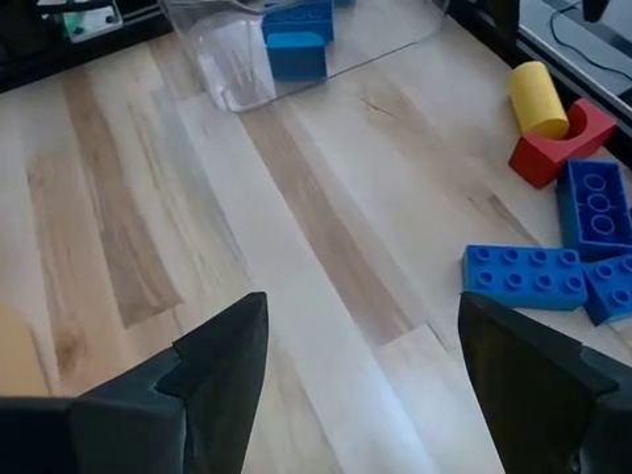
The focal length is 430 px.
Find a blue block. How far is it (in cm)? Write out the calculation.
Position in the image: (528, 277)
Edges: (463, 274), (584, 280)
Apparent size = √((584 - 463)² + (280 - 274)²) = 121 px
Actual size ≈ 6.5 cm
Distance from the camera = focal length × actual size / apparent size = 430 × 6.5 / 121 = 23.1 cm
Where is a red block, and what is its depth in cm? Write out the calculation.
Position in the image: (543, 153)
Edges: (517, 171), (605, 113)
Apparent size = √((605 - 517)² + (171 - 113)²) = 105 px
Actual size ≈ 6.8 cm
Distance from the camera = focal length × actual size / apparent size = 430 × 6.8 / 105 = 27.8 cm
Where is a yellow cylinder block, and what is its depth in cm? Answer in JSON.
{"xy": [536, 104], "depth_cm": 30.1}
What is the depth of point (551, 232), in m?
0.278
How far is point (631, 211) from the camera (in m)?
0.275
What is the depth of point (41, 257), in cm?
30.1
